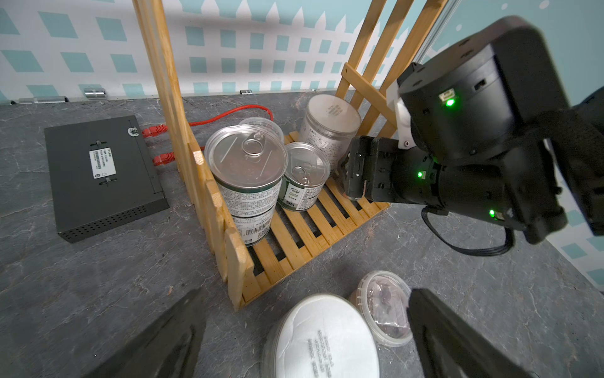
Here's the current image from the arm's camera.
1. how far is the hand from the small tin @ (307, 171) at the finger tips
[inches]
8.0 inches
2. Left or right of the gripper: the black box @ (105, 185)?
left
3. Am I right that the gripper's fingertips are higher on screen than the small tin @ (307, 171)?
no
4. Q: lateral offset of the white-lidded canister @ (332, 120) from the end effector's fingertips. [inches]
right by 1.6 inches
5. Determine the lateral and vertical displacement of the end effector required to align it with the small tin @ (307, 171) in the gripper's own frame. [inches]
right by 0.1 inches; down by 1.1 inches
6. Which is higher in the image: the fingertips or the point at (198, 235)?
the point at (198, 235)
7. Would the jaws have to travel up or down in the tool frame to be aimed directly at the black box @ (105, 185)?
down
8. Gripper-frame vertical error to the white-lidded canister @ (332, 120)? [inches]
up by 1.0 inches
